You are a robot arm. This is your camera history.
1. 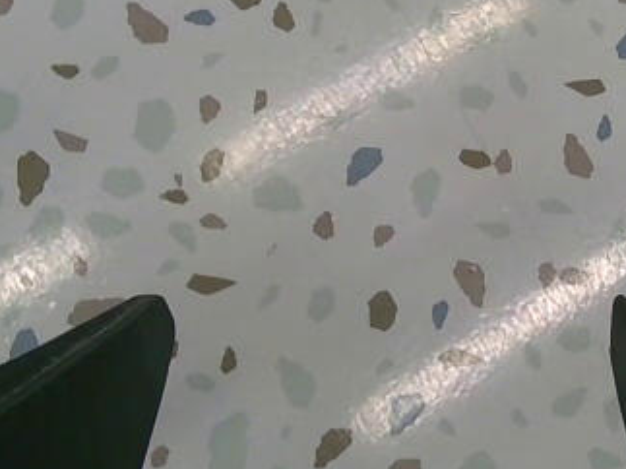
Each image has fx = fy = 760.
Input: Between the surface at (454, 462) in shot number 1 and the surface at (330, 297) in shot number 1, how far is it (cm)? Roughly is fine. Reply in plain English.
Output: The distance separating the surface at (330, 297) in shot number 1 and the surface at (454, 462) in shot number 1 is roughly 9 centimetres.
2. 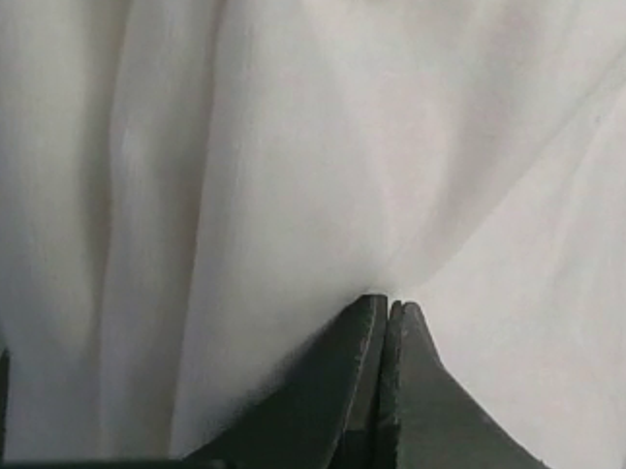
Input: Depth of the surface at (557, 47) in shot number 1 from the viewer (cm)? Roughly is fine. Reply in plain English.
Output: The depth at the surface at (557, 47) in shot number 1 is 32 centimetres.
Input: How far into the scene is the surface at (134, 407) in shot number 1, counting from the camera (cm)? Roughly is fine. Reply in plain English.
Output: Judging by eye, the surface at (134, 407) in shot number 1 is 14 centimetres from the camera.
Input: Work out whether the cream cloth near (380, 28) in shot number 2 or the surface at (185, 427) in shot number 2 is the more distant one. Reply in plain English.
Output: Between the cream cloth near (380, 28) in shot number 2 and the surface at (185, 427) in shot number 2, the more distant from the lens is the cream cloth near (380, 28) in shot number 2.
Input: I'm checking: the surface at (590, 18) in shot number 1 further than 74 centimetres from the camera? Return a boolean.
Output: false
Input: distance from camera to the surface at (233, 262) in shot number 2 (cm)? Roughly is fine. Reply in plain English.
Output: The surface at (233, 262) in shot number 2 sits 10 centimetres from the camera.
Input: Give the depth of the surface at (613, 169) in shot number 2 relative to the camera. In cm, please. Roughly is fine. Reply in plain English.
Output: The photo places the surface at (613, 169) in shot number 2 at a depth of 25 centimetres.
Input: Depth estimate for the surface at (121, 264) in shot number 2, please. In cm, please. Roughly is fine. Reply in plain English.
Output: Relative to the camera, the surface at (121, 264) in shot number 2 sits at a depth of 10 centimetres.
